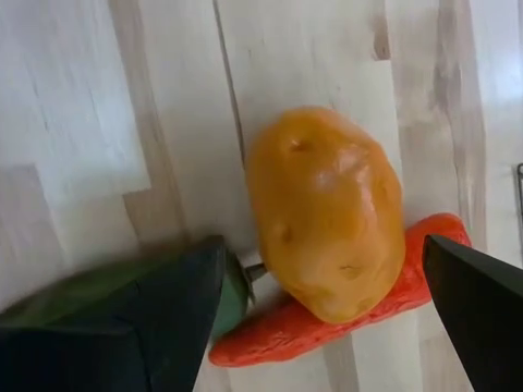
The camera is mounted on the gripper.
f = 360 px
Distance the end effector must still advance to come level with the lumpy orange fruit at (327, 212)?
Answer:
2.5 centimeters
